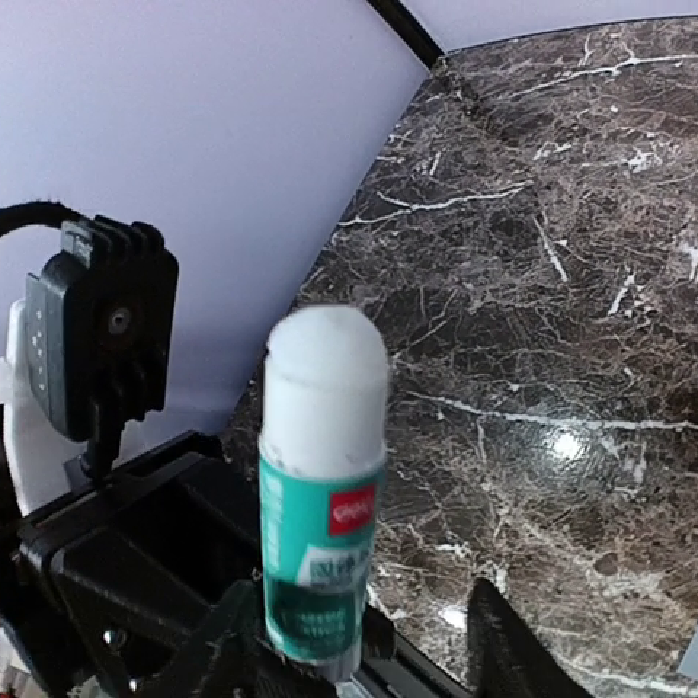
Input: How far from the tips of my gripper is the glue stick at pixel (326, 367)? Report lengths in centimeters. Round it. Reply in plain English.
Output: Measured at the fingertips, my distance to the glue stick at pixel (326, 367) is 5 cm.
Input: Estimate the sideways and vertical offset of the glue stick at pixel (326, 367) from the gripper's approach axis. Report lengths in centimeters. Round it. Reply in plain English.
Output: The in-plane displacement from the gripper axis to the glue stick at pixel (326, 367) amounts to 1 cm to the left and 5 cm up.
